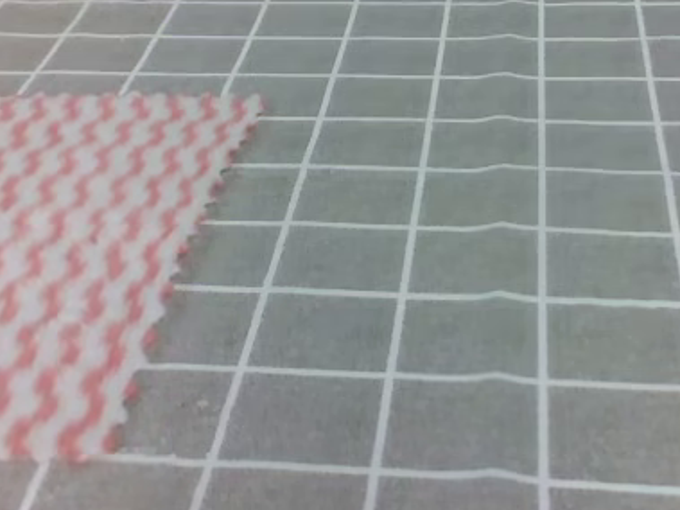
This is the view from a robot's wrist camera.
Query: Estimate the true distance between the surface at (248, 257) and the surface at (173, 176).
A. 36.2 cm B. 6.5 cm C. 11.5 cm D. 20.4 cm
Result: B
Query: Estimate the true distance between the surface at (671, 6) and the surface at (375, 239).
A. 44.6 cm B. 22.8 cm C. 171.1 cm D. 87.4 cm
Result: B
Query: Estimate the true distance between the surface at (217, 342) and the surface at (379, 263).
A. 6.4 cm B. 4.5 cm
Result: A
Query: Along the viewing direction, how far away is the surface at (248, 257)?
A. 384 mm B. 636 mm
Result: A
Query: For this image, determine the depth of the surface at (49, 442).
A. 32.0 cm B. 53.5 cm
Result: A
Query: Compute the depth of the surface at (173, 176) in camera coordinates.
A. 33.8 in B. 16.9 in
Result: B
